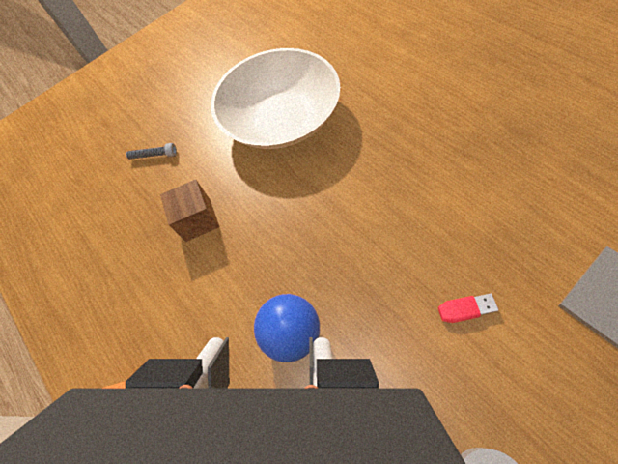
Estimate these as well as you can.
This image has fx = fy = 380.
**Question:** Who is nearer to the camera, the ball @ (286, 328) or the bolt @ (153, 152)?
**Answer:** When the ball @ (286, 328) and the bolt @ (153, 152) are compared by distance to the camera, the closer is the ball.

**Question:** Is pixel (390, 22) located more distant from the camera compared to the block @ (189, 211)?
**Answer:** yes

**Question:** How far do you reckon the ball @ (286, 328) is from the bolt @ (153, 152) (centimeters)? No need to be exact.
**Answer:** In the real scene, the ball @ (286, 328) and the bolt @ (153, 152) are separated by 22 cm, point to point.

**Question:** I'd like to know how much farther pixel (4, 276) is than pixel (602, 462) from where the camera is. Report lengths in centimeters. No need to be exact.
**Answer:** The depth of pixel (4, 276) minus the depth of pixel (602, 462) comes out to 11 cm.

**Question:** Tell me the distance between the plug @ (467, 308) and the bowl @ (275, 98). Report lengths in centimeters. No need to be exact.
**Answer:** The plug @ (467, 308) and the bowl @ (275, 98) sit about 25 cm from each other.

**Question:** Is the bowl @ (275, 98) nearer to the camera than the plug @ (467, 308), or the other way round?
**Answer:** For the plug @ (467, 308) versus the bowl @ (275, 98), closer to the camera is the plug.

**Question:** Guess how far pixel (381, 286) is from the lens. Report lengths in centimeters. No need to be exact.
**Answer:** From the viewpoint of this photo, pixel (381, 286) is 27 cm away.

